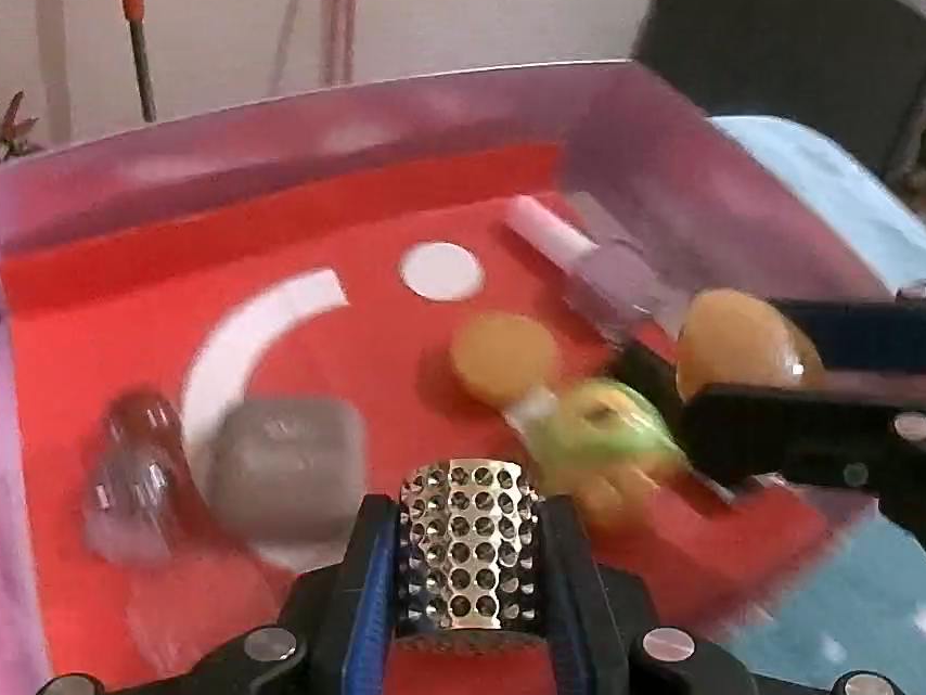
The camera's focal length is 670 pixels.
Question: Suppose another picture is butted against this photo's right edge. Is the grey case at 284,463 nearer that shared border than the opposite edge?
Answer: no

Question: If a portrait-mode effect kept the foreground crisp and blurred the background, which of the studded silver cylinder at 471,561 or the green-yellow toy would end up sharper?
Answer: the studded silver cylinder

